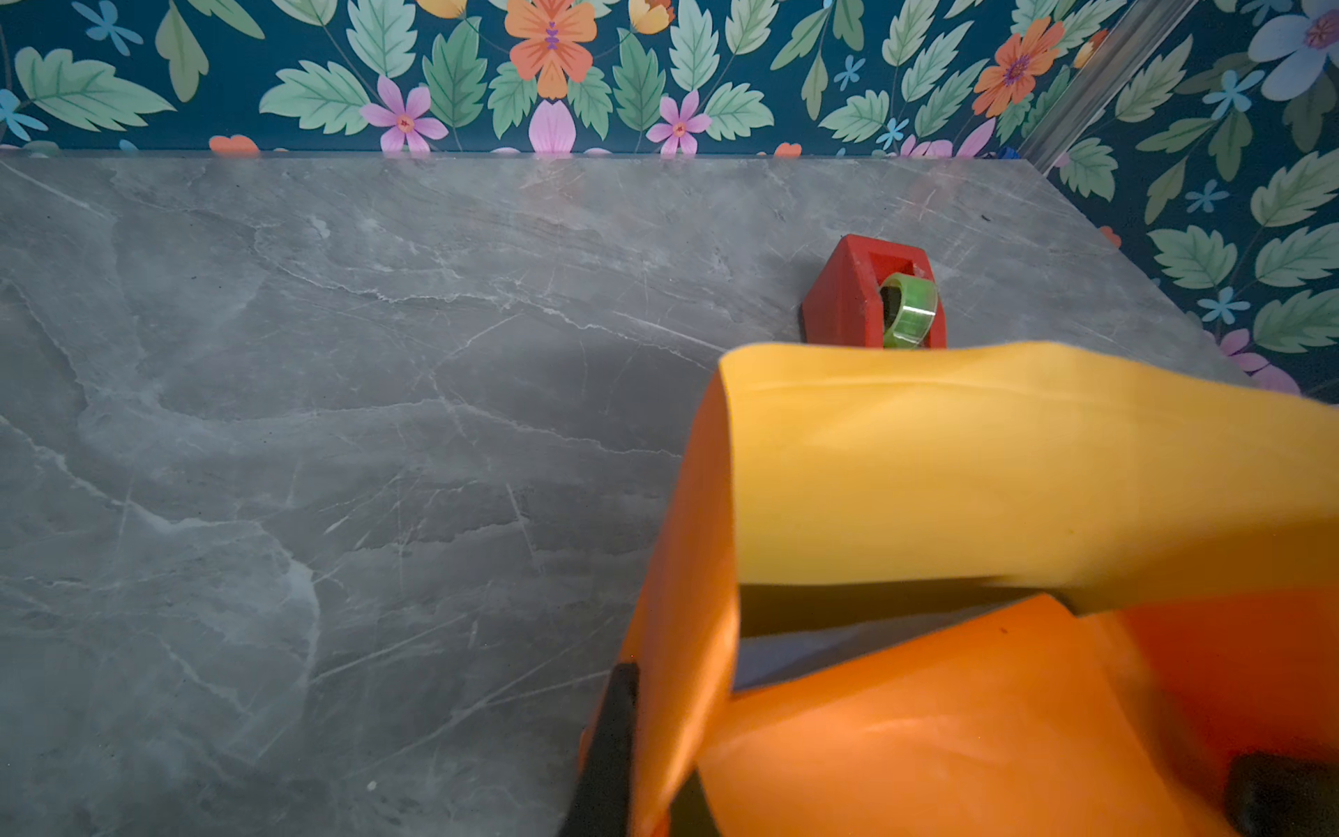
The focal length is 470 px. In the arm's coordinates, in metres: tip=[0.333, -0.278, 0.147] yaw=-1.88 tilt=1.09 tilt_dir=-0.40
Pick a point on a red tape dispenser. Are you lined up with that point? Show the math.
Red tape dispenser: at (872, 298)
Spot straight below the gripper: (596, 732)
Offset right in the picture ≈ 0.147 m
Offset up in the picture ≈ 0.203 m
Picture right, in the arm's axes = (cos(yaw), sin(yaw)) = (cos(-1.88), sin(-1.88)) = (-0.304, -0.953)
Picture up, in the arm's axes = (-sin(yaw), cos(yaw)) = (0.953, -0.304)
Move = offset right * picture right + offset up * picture up = 0.147 * (-0.304, -0.953) + 0.203 * (0.953, -0.304) = (0.149, -0.202) m
Target = tip + move = (0.333, -0.278) + (0.149, -0.202) = (0.482, -0.480) m
Distance to move = sqrt(0.149^2 + (-0.202)^2) = 0.251 m
Lined up (within 0.02 m)? 0.251 >= 0.02, so no
